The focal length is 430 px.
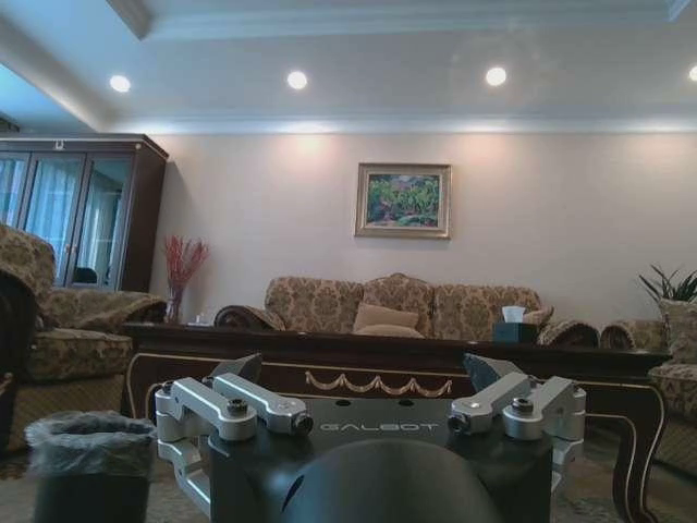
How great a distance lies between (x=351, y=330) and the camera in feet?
10.07

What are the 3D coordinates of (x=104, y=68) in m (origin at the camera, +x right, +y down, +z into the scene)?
(-1.938, -1.594, 3.413)

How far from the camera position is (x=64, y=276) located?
3.39 meters

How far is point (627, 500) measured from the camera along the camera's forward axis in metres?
1.21

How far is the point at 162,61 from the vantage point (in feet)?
10.78

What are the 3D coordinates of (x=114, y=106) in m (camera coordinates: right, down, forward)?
(-2.178, -1.512, 4.023)

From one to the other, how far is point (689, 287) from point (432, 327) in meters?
1.80

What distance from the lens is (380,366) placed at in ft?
4.38

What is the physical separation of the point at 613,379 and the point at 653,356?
0.412 feet

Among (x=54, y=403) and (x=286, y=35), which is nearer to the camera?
(x=54, y=403)

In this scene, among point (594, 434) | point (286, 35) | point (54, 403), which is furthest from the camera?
point (286, 35)

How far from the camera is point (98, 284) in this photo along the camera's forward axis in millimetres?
3470

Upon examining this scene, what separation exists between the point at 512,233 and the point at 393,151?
1.22 metres

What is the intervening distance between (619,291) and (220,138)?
3.64m

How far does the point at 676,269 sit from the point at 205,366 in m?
3.59

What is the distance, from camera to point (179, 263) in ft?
11.79

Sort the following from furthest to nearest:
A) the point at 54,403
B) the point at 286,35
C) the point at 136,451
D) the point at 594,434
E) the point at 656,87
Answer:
the point at 656,87 > the point at 286,35 > the point at 594,434 > the point at 54,403 > the point at 136,451

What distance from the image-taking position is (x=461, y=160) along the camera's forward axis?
3.65 meters

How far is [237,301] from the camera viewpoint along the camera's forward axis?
363.8 centimetres

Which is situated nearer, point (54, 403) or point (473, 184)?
point (54, 403)

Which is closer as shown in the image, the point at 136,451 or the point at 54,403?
the point at 136,451

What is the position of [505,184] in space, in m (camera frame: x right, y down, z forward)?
(1.365, -0.674, 3.570)

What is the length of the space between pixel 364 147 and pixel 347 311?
1.51m
